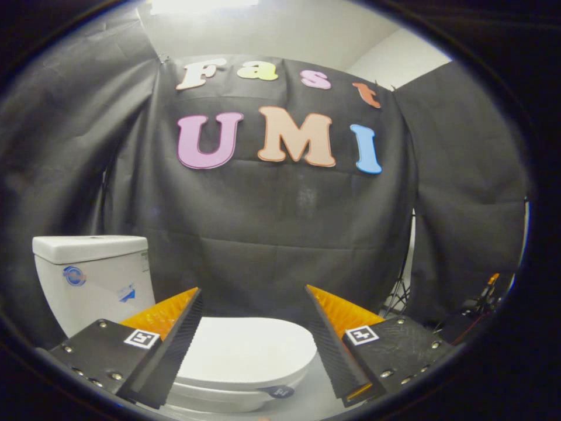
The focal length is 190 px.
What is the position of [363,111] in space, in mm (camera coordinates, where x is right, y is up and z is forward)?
(546, 713, 980)

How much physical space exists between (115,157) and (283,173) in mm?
817

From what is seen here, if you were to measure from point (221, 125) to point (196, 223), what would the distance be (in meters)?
0.565

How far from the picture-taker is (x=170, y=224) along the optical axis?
75.1 centimetres

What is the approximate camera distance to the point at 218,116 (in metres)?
0.840

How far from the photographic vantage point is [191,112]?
83.5 cm

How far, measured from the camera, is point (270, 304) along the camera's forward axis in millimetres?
763

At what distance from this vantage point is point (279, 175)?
2.742ft

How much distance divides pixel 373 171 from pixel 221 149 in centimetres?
76.4

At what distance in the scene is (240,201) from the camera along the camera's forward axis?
2.642 ft

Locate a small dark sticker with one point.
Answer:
[278, 391]

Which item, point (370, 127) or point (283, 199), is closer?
point (283, 199)

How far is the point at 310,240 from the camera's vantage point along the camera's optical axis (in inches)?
32.07

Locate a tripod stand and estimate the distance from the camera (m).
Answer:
(401, 292), 0.948 m

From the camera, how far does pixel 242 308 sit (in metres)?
0.750

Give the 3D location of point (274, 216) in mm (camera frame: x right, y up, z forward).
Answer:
(-25, -30, 814)

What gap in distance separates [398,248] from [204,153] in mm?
1145

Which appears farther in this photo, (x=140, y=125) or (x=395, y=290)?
(x=395, y=290)

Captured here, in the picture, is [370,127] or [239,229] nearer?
[239,229]

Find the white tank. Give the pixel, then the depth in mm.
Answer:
(94, 274), 228 mm
